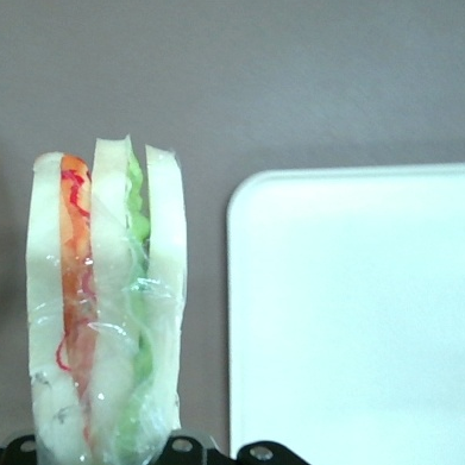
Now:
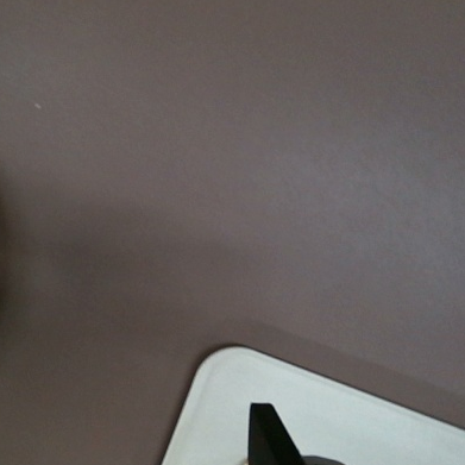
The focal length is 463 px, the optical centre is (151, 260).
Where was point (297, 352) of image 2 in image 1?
[314, 161]
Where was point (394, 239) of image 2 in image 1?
[360, 15]
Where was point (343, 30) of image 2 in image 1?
out of view
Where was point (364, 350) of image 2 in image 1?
[373, 132]
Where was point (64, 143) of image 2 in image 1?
[19, 53]
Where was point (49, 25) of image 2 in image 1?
out of view
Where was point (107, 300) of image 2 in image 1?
hidden
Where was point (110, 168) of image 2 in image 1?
[71, 59]
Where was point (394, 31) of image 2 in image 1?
out of view
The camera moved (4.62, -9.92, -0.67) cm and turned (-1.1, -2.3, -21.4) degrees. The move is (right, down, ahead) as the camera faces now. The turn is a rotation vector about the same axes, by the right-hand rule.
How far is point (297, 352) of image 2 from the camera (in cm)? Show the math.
Same point in image 1: (314, 161)
Lens distortion: small
Corrected for the turn = (314, 161) rotated by (1.1, 2.3, 21.4) degrees = (363, 221)
Parallax in y = 221 - 352 = -131 px
Pixels from centre = 221 - 260 = -39 px
Depth = (focal length × move down - pixels from centre × move ahead) / parallax = (463 × (-9.92) - (-39) × (-0.67)) / (-131) = (-4592.96 - 26.13) / (-131) = -4619.09 / (-131) = 35.3 cm
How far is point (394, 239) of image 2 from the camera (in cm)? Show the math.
Same point in image 1: (360, 15)
Lens distortion: small
Corrected for the turn = (360, 15) rotated by (1.1, 2.3, 21.4) degrees = (464, 98)
Parallax in y = 98 - 239 = -141 px
Pixels from centre = 98 - 260 = -162 px
Depth = (focal length × move down - pixels from centre × move ahead) / parallax = (463 × (-9.92) - (-162) × (-0.67)) / (-141) = (-4592.96 - 108.54) / (-141) = -4701.5 / (-141) = 33.3 cm
